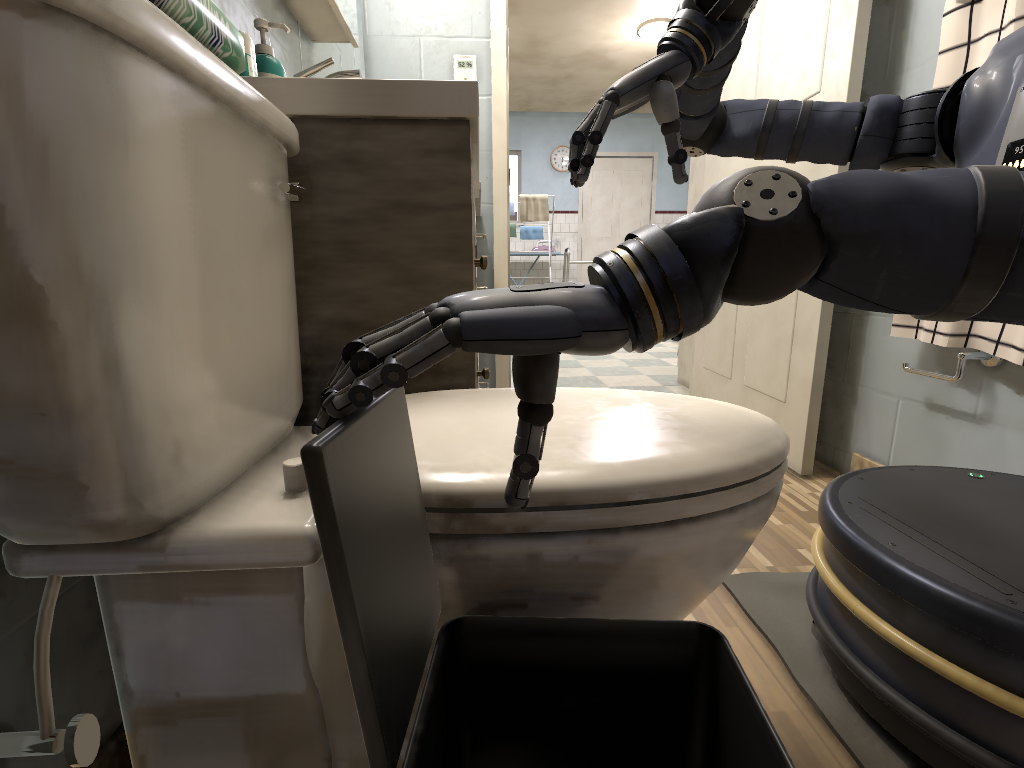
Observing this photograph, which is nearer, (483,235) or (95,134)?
(95,134)

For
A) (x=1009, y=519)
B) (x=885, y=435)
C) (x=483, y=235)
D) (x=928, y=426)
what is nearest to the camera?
(x=1009, y=519)

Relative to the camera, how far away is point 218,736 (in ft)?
1.710

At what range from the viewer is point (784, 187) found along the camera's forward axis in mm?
244

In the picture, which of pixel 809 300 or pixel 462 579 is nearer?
pixel 462 579

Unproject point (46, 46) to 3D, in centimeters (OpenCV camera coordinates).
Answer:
(-28.5, -20.6, 30.5)

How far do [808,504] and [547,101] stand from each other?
5.571 m

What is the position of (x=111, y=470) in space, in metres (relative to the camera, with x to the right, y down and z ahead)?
(-0.295, 0.064, 0.367)

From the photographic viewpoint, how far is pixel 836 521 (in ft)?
2.273

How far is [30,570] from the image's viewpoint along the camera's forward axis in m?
0.408

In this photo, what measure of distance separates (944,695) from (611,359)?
10.295 ft

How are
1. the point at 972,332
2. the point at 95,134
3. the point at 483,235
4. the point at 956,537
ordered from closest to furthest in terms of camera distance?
the point at 95,134, the point at 956,537, the point at 972,332, the point at 483,235

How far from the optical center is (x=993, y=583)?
541mm

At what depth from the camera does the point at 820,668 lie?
75.3 centimetres

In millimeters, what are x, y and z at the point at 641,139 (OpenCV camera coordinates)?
(1588, -2998, 6110)

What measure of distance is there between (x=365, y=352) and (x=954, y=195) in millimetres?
284

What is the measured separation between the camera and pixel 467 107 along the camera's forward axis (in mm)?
726

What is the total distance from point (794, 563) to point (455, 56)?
2.046 m

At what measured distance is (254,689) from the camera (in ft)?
1.681

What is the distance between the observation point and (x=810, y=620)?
2.833 feet

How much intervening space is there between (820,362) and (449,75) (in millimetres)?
1701

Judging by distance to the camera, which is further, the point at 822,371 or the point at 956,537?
the point at 822,371

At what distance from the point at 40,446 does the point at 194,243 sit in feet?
0.627
